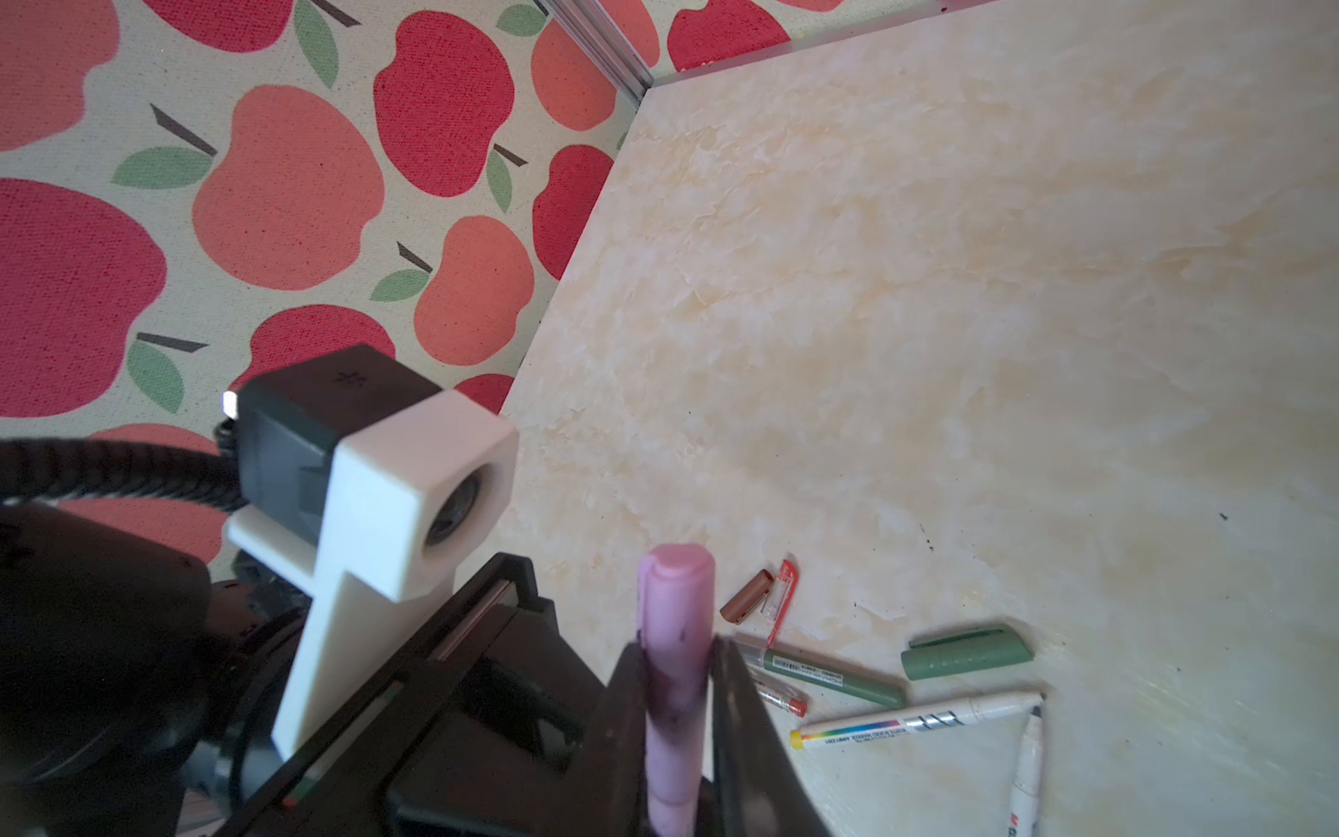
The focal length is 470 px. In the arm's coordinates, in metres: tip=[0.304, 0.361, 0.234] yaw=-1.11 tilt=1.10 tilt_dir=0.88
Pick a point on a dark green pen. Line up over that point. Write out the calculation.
Dark green pen: at (833, 676)
Spot straight below the gripper: (670, 665)
Offset right in the picture ~ -0.051 m, after correcting for the viewing angle (in raw pixels, the point is right of the landing spot)
Offset up in the picture ~ -0.008 m
Picture right, in the arm's axes = (cos(yaw), sin(yaw)) = (cos(-1.11), sin(-1.11)) = (0.445, -0.896)
Picture up, in the arm's axes = (-sin(yaw), cos(yaw)) = (0.896, 0.445)
Move = offset right * picture right + offset up * picture up = -0.051 * (0.445, -0.896) + (-0.008) * (0.896, 0.445) = (-0.030, 0.042) m
New position = tip + move = (0.304, 0.361) + (-0.030, 0.042) = (0.274, 0.403) m
Distance to move = sqrt((-0.030)**2 + 0.042**2) = 0.052 m
Lined up before moving (within 0.02 m)? 0.052 >= 0.02, so no
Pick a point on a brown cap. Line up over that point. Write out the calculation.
Brown cap: at (747, 595)
Spot straight below the gripper: (670, 665)
Offset right in the picture ~ -0.102 m, after correcting for the viewing angle (in raw pixels, the point is right of the landing spot)
Offset up in the picture ~ 0.036 m
Picture right, in the arm's axes = (cos(yaw), sin(yaw)) = (cos(-1.11), sin(-1.11)) = (0.445, -0.896)
Picture up, in the arm's axes = (-sin(yaw), cos(yaw)) = (0.896, 0.445)
Move = offset right * picture right + offset up * picture up = -0.102 * (0.445, -0.896) + 0.036 * (0.896, 0.445) = (-0.013, 0.107) m
New position = tip + move = (0.304, 0.361) + (-0.013, 0.107) = (0.291, 0.468) m
Distance to move = sqrt((-0.013)**2 + 0.107**2) = 0.108 m
Lined up before moving (within 0.02 m)? 0.108 >= 0.02, so no
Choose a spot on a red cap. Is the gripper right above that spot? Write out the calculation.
Red cap: at (787, 586)
Spot straight below the gripper: (670, 665)
Offset right in the picture ~ -0.075 m, after correcting for the viewing angle (in raw pixels, the point is right of the landing spot)
Offset up in the picture ~ 0.040 m
Picture right, in the arm's axes = (cos(yaw), sin(yaw)) = (cos(-1.11), sin(-1.11)) = (0.445, -0.896)
Picture up, in the arm's axes = (-sin(yaw), cos(yaw)) = (0.896, 0.445)
Move = offset right * picture right + offset up * picture up = -0.075 * (0.445, -0.896) + 0.040 * (0.896, 0.445) = (0.002, 0.085) m
New position = tip + move = (0.304, 0.361) + (0.002, 0.085) = (0.306, 0.446) m
Distance to move = sqrt(0.002**2 + 0.085**2) = 0.085 m
Lined up (within 0.02 m)? 0.085 >= 0.02, so no
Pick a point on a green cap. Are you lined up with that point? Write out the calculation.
Green cap: at (968, 653)
Spot straight below the gripper: (670, 665)
Offset right in the picture ~ 0.020 m
Offset up in the picture ~ 0.002 m
Picture right, in the arm's axes = (cos(yaw), sin(yaw)) = (cos(-1.11), sin(-1.11)) = (0.445, -0.896)
Picture up, in the arm's axes = (-sin(yaw), cos(yaw)) = (0.896, 0.445)
Move = offset right * picture right + offset up * picture up = 0.020 * (0.445, -0.896) + 0.002 * (0.896, 0.445) = (0.011, -0.017) m
New position = tip + move = (0.304, 0.361) + (0.011, -0.017) = (0.315, 0.344) m
Distance to move = sqrt(0.011**2 + (-0.017)**2) = 0.02025 m
Lined up (within 0.02 m)? 0.02025 >= 0.02, so no
